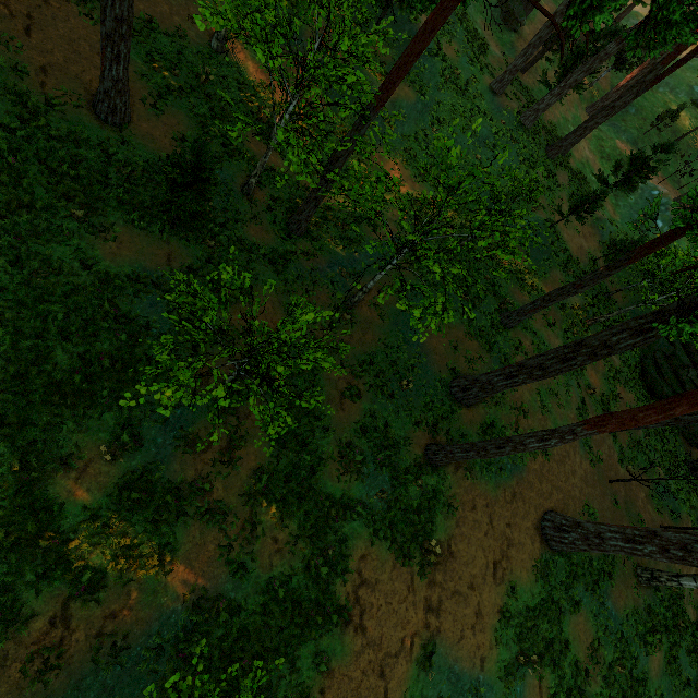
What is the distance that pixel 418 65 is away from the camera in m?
22.7

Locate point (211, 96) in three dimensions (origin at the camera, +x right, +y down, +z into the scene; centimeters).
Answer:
(-596, -1091, 1509)

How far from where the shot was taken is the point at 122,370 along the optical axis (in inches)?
386

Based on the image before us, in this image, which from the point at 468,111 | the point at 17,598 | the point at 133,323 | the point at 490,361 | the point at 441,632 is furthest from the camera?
the point at 468,111

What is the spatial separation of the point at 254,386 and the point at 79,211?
26.3 feet

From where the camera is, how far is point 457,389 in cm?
1498

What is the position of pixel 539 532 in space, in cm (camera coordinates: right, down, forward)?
(811, 783, 1488)

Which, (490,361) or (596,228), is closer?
(490,361)

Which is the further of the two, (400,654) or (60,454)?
(400,654)

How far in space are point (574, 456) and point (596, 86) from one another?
41.4 meters

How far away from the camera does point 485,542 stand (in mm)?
13477

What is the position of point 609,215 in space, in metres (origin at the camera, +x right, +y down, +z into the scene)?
(22.90, -11.76, 30.72)

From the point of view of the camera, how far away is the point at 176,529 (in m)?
9.09

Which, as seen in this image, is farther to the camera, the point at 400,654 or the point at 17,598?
the point at 400,654

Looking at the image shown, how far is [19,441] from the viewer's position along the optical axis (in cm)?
812

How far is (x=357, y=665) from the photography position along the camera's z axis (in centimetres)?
1021

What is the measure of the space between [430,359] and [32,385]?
13.4 metres

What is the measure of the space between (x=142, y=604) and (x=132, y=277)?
8799 mm

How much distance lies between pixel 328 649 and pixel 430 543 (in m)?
4.61

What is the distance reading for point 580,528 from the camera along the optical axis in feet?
45.6

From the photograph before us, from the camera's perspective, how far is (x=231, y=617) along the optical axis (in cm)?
912

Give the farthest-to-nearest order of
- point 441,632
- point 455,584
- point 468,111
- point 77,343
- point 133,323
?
1. point 468,111
2. point 455,584
3. point 441,632
4. point 133,323
5. point 77,343

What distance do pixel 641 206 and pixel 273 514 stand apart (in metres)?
40.6
